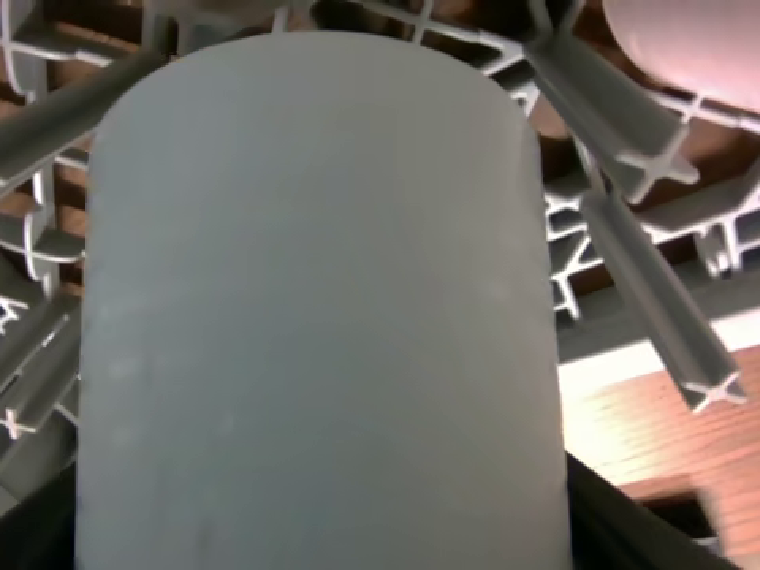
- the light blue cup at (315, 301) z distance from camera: 6 cm.
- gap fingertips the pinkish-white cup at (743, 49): 10 cm.
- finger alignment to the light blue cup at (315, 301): 0 cm left; 4 cm up.
